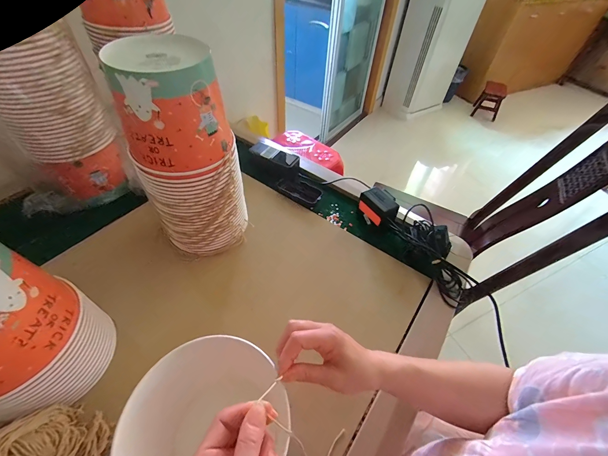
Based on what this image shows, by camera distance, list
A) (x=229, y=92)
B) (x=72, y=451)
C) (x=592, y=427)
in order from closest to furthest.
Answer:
1. (x=592, y=427)
2. (x=72, y=451)
3. (x=229, y=92)

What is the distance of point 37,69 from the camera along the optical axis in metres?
0.42

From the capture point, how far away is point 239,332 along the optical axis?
2.021 feet

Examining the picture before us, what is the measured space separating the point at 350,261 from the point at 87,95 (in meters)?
0.59

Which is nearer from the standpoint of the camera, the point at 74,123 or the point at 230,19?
the point at 74,123

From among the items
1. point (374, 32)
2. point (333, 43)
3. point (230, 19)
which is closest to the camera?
point (230, 19)

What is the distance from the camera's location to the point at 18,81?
42.2 cm

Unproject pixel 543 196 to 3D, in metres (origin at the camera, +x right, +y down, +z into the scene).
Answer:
(0.644, -0.083, 0.752)

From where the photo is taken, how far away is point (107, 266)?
0.52 metres

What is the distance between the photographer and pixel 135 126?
36.6 cm

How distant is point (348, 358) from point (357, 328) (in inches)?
12.38

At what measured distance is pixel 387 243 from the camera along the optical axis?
0.59 meters

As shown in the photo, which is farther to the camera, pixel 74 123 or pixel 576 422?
pixel 74 123

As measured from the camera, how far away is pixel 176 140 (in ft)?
1.23

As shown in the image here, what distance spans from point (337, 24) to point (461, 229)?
4.900 feet

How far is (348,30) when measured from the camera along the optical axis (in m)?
1.84

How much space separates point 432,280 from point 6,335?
1.963ft

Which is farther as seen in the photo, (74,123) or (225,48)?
(225,48)

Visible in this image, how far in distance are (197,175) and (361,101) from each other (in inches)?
90.85

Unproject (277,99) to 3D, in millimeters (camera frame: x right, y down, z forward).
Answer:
(-131, -639, 1397)

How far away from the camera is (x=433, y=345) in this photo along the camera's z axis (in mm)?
520

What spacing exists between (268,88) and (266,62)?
11.2 centimetres

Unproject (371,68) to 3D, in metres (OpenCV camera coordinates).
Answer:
(0.574, -1.348, 2.362)
